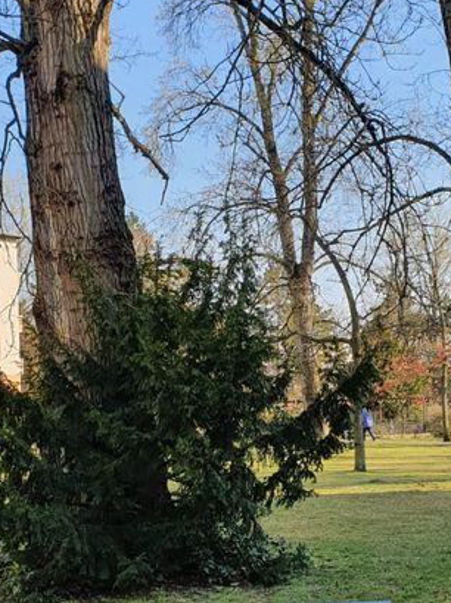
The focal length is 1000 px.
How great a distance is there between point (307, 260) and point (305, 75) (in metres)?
13.8

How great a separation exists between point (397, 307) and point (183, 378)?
110 inches

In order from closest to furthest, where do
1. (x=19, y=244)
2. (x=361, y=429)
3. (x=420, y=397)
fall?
(x=19, y=244) < (x=361, y=429) < (x=420, y=397)

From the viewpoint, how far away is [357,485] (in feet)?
59.7

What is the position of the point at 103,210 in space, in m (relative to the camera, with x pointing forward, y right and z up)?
(8.90, -1.05, 0.78)

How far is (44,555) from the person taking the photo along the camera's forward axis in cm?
815

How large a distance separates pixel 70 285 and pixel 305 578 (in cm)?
326

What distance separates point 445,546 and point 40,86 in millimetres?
5662

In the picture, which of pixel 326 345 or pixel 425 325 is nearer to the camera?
pixel 326 345

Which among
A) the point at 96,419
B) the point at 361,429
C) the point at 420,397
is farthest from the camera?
the point at 420,397

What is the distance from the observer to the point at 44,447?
8131mm

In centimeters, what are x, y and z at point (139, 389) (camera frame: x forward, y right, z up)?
(809, -70, -72)

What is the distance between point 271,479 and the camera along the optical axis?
841 cm

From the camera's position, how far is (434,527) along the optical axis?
11.0 metres

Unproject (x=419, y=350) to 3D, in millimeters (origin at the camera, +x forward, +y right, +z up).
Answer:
(40982, 8026, -2026)

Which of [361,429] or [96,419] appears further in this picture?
[361,429]

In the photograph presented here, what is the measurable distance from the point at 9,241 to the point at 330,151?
13.1 feet

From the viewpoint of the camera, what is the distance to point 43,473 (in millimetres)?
7873

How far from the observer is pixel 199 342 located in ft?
26.5

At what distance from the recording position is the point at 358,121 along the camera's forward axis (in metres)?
8.43

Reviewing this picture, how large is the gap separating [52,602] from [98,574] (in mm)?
428

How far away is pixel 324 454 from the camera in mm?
8542

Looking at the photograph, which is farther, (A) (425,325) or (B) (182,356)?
(A) (425,325)
